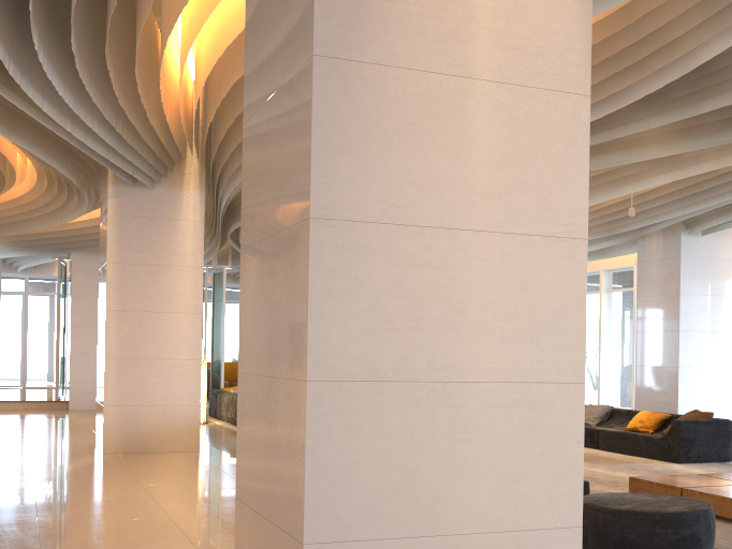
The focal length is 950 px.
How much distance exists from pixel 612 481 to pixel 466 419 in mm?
6872

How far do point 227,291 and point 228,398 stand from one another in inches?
506

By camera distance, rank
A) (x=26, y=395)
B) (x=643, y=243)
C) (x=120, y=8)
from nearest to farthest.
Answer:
(x=120, y=8), (x=643, y=243), (x=26, y=395)

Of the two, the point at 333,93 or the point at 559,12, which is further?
the point at 559,12

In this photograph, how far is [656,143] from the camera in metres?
9.72

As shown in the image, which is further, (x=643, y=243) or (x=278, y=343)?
(x=643, y=243)

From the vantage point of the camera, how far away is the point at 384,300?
3.77 meters

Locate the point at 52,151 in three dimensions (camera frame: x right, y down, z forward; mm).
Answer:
(-3598, -1395, 11412)

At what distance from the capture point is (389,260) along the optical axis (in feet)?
12.4

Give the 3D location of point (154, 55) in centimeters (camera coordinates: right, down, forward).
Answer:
(-231, -239, 1087)

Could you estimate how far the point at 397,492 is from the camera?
3730 mm

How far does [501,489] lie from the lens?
3.88 metres

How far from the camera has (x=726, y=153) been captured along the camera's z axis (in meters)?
10.2

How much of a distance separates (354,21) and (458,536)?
2093mm

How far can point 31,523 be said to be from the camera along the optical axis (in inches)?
292

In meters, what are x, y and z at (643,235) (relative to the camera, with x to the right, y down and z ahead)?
(4.98, -0.71, 16.89)

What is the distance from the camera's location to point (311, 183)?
3708mm

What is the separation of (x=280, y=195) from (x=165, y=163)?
8.78 m

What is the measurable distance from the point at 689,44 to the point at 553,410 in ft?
12.8

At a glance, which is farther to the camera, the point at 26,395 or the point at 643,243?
the point at 26,395

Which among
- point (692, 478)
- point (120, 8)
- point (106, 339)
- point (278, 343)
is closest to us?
point (278, 343)

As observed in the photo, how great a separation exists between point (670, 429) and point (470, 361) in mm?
9180

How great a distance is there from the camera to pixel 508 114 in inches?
158
